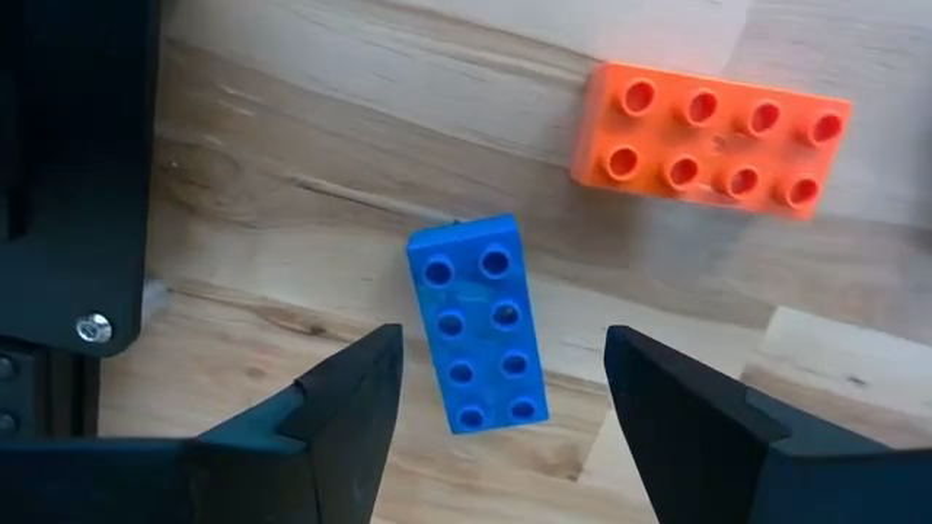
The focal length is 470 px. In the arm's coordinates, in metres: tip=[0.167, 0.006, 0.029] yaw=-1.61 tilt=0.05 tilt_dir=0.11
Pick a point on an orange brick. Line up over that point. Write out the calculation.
Orange brick: pixel (712, 139)
Going straight down, the gripper lands at: (505, 304)
Error right in the picture ≈ 0.052 m
Error up in the picture ≈ 0.046 m
Picture right, in the arm's axes = (cos(yaw), sin(yaw)) = (cos(-1.61), sin(-1.61)) = (-0.039, -0.999)
Picture up, in the arm's axes = (-sin(yaw), cos(yaw)) = (0.999, -0.039)
Move = error right × picture right + error up × picture up = 0.052 × (-0.039, -0.999) + 0.046 × (0.999, -0.039) = (0.044, -0.054) m
Target = tip + move = (0.167, 0.006) + (0.044, -0.054) = (0.211, -0.048) m
Distance to move = √(0.044² + (-0.054)²) = 0.070 m
Already lined up (within 0.02 m)? 0.070 ≥ 0.02, so no
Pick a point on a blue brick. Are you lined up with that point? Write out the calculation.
Blue brick: pixel (479, 328)
Going straight down, the gripper lands at: (505, 304)
Error right in the picture ≈ -0.008 m
Error up in the picture ≈ -0.007 m
Picture right, in the arm's axes = (cos(yaw), sin(yaw)) = (cos(-1.61), sin(-1.61)) = (-0.039, -0.999)
Picture up, in the arm's axes = (-sin(yaw), cos(yaw)) = (0.999, -0.039)
Move = error right × picture right + error up × picture up = -0.008 × (-0.039, -0.999) + (-0.007) × (0.999, -0.039) = (-0.007, 0.008) m
Target = tip + move = (0.167, 0.006) + (-0.007, 0.008) = (0.160, 0.014) m
Distance to move = √((-0.007)² + 0.008²) = 0.011 m
Lined up (within 0.02 m)? 0.011 < 0.02, so yes
